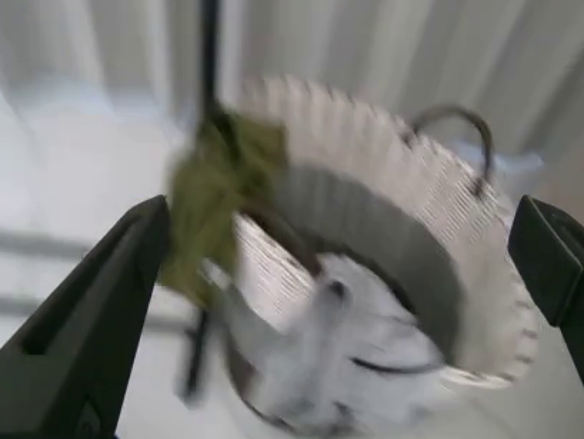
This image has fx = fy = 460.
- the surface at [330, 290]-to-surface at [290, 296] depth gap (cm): 11
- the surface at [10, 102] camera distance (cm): 123
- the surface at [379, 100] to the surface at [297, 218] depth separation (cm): 38
